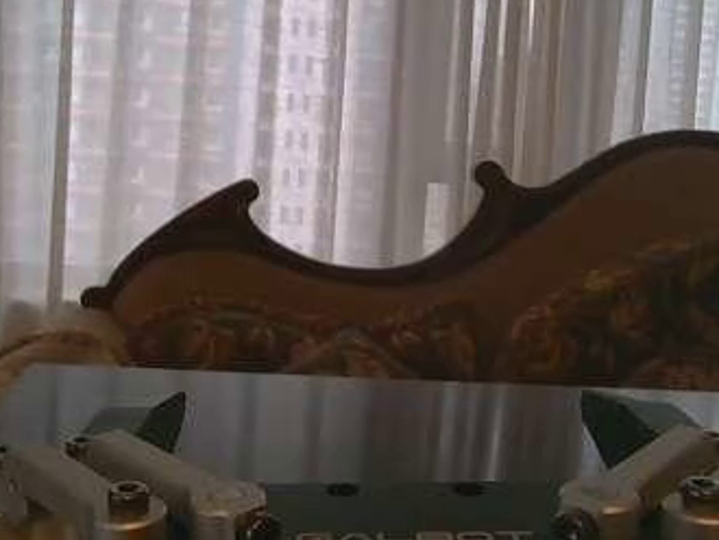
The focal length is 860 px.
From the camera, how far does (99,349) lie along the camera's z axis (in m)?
1.57

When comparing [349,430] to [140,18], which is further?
[140,18]

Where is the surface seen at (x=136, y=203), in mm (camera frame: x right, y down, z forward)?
(-643, -193, 2453)

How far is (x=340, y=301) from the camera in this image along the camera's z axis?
1864 millimetres

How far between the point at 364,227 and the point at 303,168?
250 millimetres

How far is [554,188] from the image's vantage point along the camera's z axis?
1.98m

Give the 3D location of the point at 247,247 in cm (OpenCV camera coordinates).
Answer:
(-25.0, -5.3, 191.0)

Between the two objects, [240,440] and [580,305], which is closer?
[240,440]

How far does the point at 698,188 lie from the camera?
1977 millimetres

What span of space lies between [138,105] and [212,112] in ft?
0.69

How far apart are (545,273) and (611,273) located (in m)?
0.17

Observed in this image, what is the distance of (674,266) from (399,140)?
98.5 cm

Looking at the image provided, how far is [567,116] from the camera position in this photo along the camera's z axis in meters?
2.60

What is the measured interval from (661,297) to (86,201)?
1.57 metres

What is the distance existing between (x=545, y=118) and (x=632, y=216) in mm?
708

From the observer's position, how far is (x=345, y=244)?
254.0 centimetres

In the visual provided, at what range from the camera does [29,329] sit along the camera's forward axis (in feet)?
8.06

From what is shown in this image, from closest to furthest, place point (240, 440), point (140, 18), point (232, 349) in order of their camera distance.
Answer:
point (240, 440), point (232, 349), point (140, 18)

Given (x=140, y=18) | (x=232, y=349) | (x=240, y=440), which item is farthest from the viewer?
(x=140, y=18)

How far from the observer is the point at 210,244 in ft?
6.23

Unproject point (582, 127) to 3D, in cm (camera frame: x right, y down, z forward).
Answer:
(67.9, -43.7, 260.9)

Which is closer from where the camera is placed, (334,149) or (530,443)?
(530,443)

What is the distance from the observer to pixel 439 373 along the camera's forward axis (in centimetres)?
173.8
